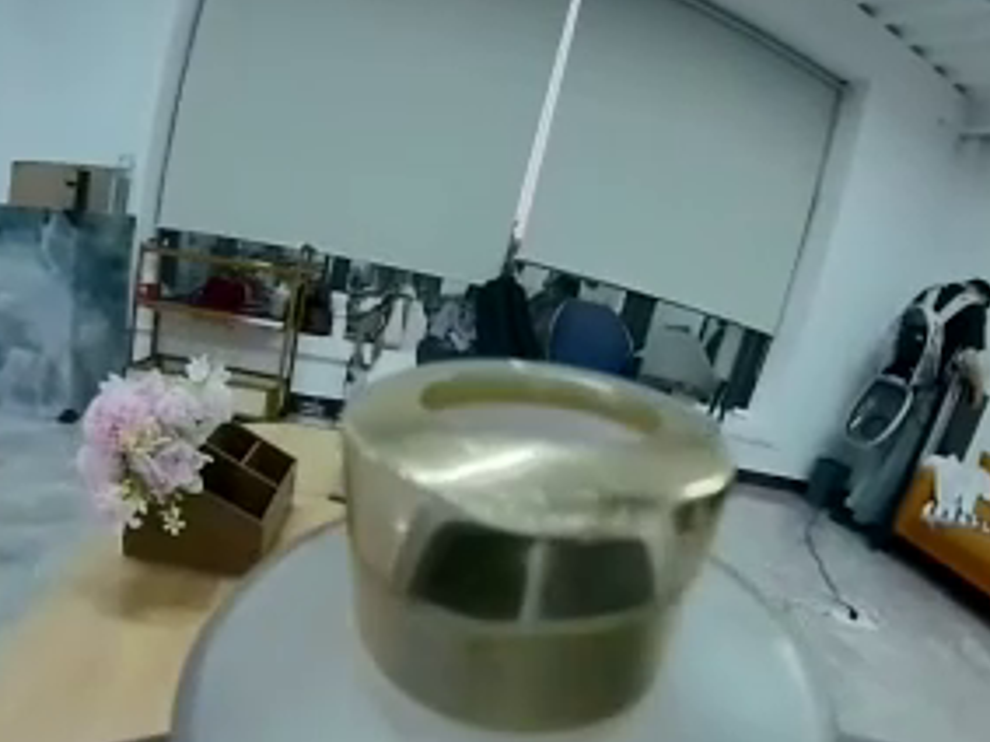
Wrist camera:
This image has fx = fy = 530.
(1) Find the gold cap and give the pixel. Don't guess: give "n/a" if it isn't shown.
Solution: (x=536, y=530)
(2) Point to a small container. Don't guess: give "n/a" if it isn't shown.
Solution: (x=512, y=715)
